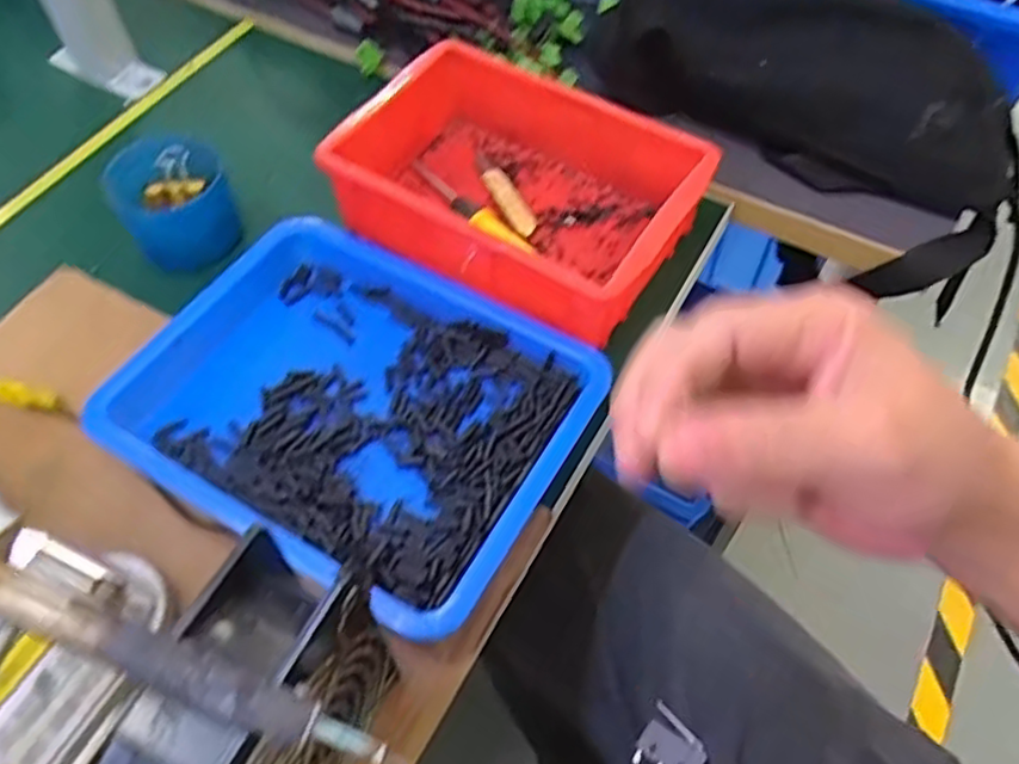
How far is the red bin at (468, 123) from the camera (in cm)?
47.4
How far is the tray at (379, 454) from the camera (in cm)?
41.1
